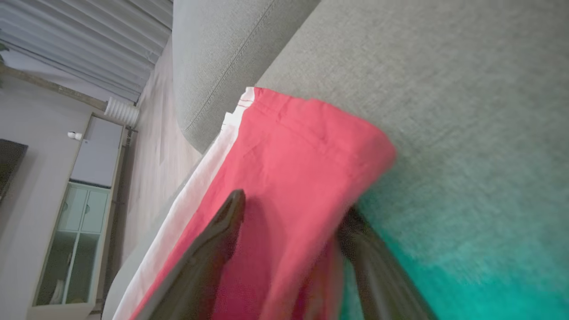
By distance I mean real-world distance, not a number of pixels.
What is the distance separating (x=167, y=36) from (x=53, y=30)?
4.331 feet

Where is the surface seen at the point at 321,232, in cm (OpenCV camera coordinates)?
(1.3, 1.9, 7.6)

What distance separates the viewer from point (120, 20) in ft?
8.595

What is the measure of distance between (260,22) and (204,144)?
0.778 feet

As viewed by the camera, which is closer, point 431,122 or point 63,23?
point 431,122

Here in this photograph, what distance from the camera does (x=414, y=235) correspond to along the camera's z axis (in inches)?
2.82

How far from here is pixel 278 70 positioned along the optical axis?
0.175m

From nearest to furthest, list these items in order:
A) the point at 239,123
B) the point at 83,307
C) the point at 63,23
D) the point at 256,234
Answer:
the point at 256,234
the point at 239,123
the point at 83,307
the point at 63,23

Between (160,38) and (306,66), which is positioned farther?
(160,38)

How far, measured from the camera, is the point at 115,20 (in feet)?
8.532

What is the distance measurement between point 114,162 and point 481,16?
2783mm

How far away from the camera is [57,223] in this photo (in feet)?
5.229

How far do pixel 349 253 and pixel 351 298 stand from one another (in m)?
0.016

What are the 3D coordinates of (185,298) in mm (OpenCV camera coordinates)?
(-28, 34, 61)

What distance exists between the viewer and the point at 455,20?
0.081 m

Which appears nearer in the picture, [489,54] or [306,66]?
[489,54]

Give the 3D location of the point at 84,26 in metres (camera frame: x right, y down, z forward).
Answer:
(-2.477, -1.868, 2.554)

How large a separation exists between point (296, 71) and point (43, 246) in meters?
2.616

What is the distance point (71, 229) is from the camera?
1.645m

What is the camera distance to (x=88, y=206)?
71.64 inches

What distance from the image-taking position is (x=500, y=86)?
0.066 meters

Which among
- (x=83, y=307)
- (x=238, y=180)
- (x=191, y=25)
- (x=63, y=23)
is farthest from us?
(x=63, y=23)

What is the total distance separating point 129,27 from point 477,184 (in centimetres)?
385.7
